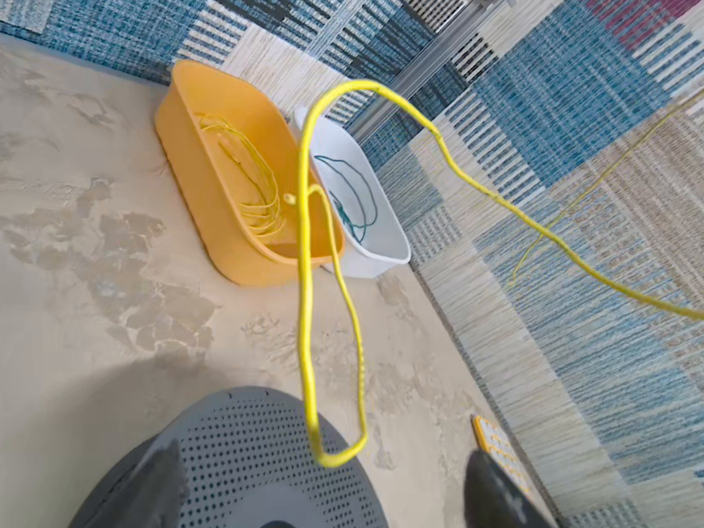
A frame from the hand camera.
To point the jaws dead-on at the grey perforated spool, how much should they move horizontally and vertically in the end effector's frame?

left by 0.037 m, then down by 0.144 m

How big is the gap between the gripper tips and the white tub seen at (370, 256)?

0.428 m

Where's the yellow bin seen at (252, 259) relative to the claw, left or right?

left

Advance the TCP 0.16 m along its approach direction: would it remain short of the grey perforated spool? Return a boolean.

false

What is the depth gap between the gripper fingertips and the yellow bin, along the approach direction only?

0.273 m

